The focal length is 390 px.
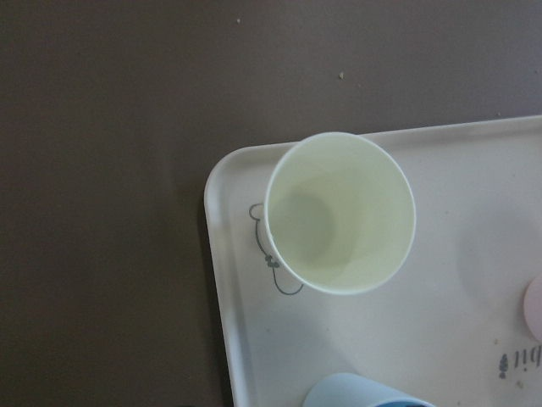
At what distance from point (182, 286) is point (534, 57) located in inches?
13.12

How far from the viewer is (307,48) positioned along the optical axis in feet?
0.953

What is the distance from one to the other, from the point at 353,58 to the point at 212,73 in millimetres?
107

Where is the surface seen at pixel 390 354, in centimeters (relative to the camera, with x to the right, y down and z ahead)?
(8.2, 10.2, 27.0)

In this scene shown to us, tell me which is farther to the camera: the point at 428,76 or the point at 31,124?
the point at 428,76

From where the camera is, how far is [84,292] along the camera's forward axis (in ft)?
0.799

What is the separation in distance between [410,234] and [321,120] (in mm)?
121

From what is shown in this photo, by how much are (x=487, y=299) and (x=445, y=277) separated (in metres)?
0.036

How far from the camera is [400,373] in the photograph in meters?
0.269

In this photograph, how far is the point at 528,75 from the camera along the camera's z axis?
0.320m

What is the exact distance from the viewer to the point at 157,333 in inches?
9.76

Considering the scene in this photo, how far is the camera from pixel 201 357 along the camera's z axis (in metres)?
0.250

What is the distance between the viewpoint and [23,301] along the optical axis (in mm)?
237

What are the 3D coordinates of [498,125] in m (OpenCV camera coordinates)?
(0.175, -0.062, 0.303)

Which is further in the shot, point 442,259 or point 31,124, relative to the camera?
point 442,259

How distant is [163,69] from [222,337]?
0.184 m

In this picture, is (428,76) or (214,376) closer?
(214,376)

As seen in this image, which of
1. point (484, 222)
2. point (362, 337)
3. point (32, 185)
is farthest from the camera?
point (484, 222)

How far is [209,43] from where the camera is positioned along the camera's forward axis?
10.94 inches

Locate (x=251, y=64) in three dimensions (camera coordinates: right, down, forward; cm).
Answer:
(-1.4, -10.1, 28.1)

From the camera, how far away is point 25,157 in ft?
0.813

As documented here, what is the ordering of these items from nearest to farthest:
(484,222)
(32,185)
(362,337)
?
(32,185), (362,337), (484,222)
